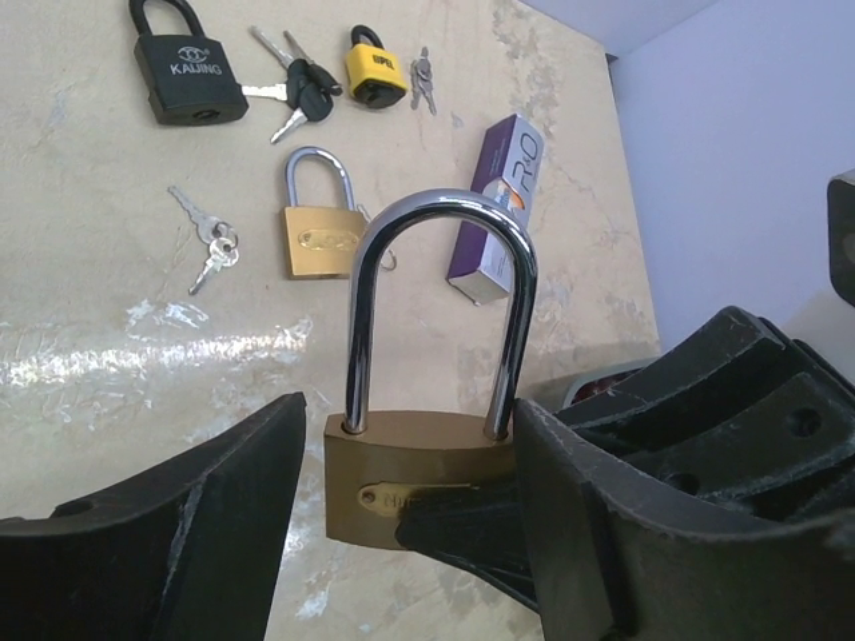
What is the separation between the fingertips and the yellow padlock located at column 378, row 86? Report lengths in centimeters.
Approx. 35.5 centimetres.
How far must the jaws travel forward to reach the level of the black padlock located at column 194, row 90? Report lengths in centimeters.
Approx. 24.2 centimetres.
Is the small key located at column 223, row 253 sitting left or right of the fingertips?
Left.
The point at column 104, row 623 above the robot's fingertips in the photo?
No.
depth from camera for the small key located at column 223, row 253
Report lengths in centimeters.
Approx. 34.4 centimetres.
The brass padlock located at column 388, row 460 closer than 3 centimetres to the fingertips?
Yes.
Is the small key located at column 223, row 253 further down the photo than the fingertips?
No.
